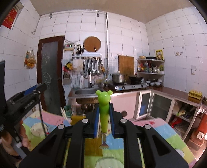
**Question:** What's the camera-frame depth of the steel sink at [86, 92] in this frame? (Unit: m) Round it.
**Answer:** 1.2 meters

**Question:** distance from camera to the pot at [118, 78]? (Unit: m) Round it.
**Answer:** 1.4 meters

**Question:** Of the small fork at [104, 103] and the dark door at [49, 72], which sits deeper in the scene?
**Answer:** The dark door

